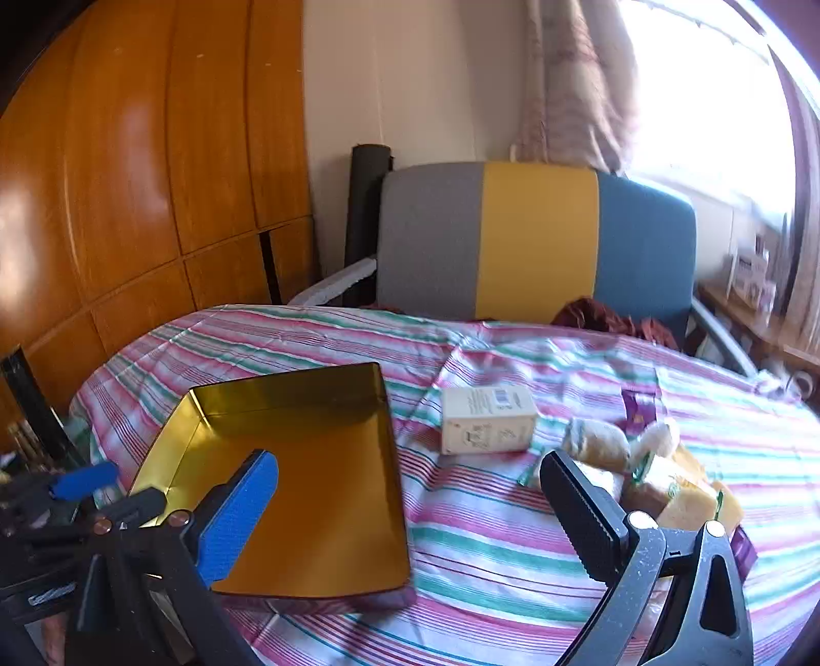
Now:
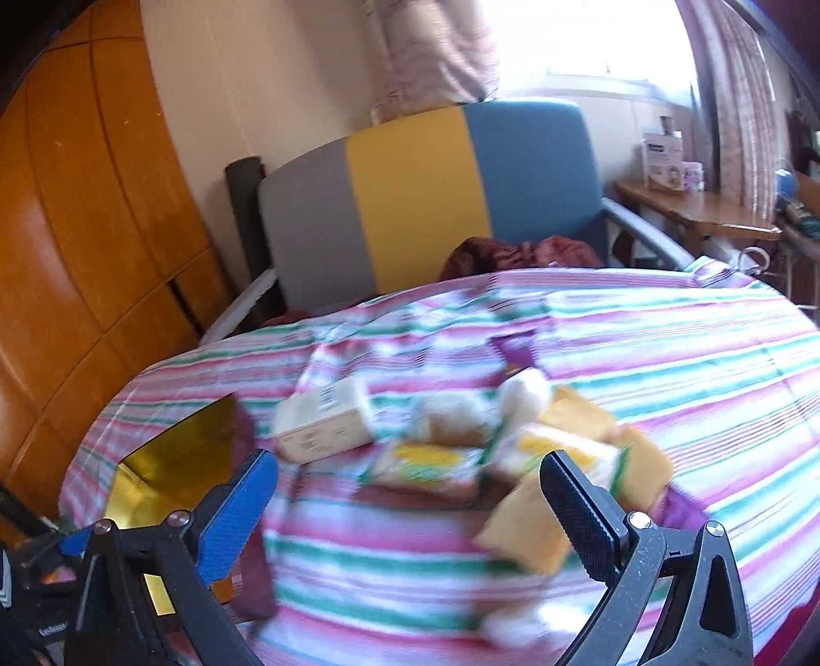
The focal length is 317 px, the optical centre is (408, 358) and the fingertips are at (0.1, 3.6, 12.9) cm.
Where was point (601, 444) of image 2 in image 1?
[711, 488]
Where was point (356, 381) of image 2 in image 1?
[527, 391]
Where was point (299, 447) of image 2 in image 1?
[462, 436]
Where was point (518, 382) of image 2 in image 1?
[663, 425]
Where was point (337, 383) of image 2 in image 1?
[501, 388]
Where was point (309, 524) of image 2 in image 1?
[460, 515]
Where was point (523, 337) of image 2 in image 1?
[645, 396]
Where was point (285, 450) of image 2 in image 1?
[446, 435]
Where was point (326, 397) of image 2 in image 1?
[501, 397]
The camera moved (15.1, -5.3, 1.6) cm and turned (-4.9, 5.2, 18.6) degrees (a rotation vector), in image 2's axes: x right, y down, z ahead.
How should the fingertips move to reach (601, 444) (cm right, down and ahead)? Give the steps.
Match in image 1: (711, 488)
Lens distortion: significant, but it mostly cancels in the depth
Without the rotation = (711, 488) rotated by (4.9, -5.2, -18.6) degrees = (674, 361)
Disparity in y = 361 - 444 = -83 px
Pixels from centre = 361 - 358 = 3 px
Depth = (focal length × move down - pixels from centre × move ahead) / disparity = (317 × (-5.3) - 3 × 1.6) / (-83) = (-1680.1 - 4.8) / (-83) = -1684.9 / (-83) = 20.3 cm
Right of the camera ≈ 14.9 cm
Down from the camera ≈ 6.6 cm
From the fingertips = (right, down, depth) - fingertips = (14.9, 6.6, 20.3) - (0.1, 3.6, 12.9) = (14.8, 3.0, 7.4) cm
Between the fingers? no
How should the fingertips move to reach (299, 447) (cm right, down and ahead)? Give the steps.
Match in image 1: (462, 436)
Lens distortion: too large to triangulate
Estimated depth ≈ 29.9 cm
Right of the camera ≈ -11.1 cm
Down from the camera ≈ 9.0 cm
From the fingertips = (right, down, depth) - fingertips = (-11.1, 9.0, 29.9) - (0.1, 3.6, 12.9) = (-11.2, 5.4, 17.0) cm
Between the fingers? no
